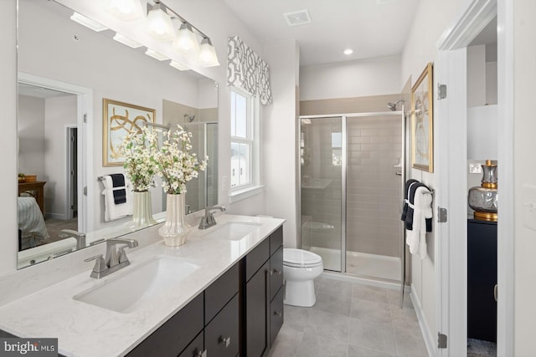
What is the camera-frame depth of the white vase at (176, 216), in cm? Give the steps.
Opposite edges: (182, 192), (171, 246)
Physical span parallel to the image plane ≈ 30.8 cm
Apparent span = √((182 - 171)² + (246 - 192)²) = 55 px
Focal length ≈ 280 px
Distance from the camera = focal length · physical span / apparent span = 280 · 30.8 / 55 = 156.8 cm
